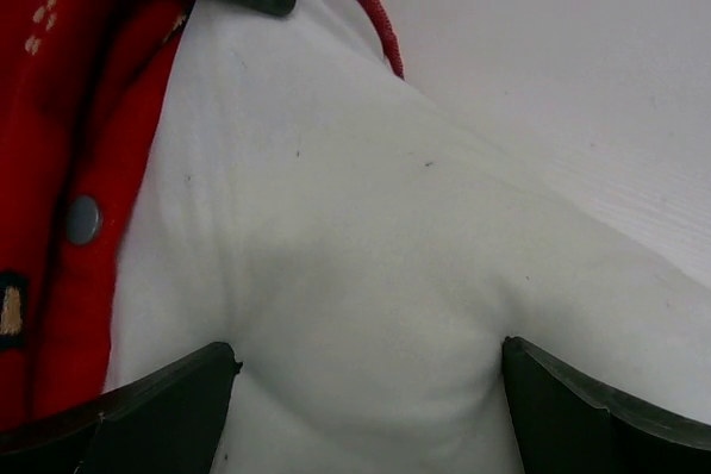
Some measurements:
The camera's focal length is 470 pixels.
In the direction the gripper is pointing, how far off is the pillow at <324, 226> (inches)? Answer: 1.3 in.
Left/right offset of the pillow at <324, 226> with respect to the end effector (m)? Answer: Left by 0.014 m.
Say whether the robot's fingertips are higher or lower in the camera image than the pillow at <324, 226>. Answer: Lower.
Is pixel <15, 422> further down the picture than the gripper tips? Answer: Yes.
